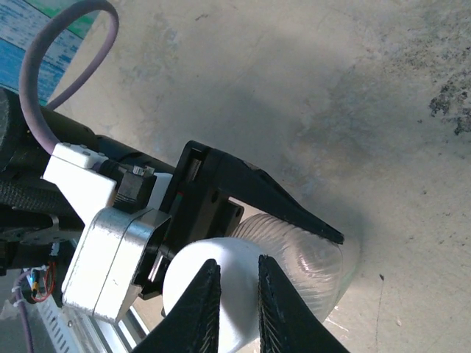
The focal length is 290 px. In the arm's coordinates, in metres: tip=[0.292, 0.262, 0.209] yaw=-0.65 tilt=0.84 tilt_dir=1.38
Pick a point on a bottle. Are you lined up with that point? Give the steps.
Bottle: pixel (309, 265)
Spot straight below the gripper: (240, 272)
Offset right in the picture ≈ 0.007 m
Offset up in the picture ≈ -0.001 m
Picture right, in the arm's axes = (cos(yaw), sin(yaw)) = (cos(-0.65), sin(-0.65)) = (0.796, -0.605)
Picture up, in the arm's axes = (-sin(yaw), cos(yaw)) = (0.605, 0.796)
Move = offset right · picture right + offset up · picture up = 0.007 · (0.796, -0.605) + (-0.001) · (0.605, 0.796) = (0.005, -0.005) m
Target = tip + move = (0.292, 0.262) + (0.005, -0.005) = (0.297, 0.257) m
Length of the move = √(0.005² + (-0.005)²) = 0.007 m
Lined up (within 0.02 m)? 0.007 < 0.02, so yes
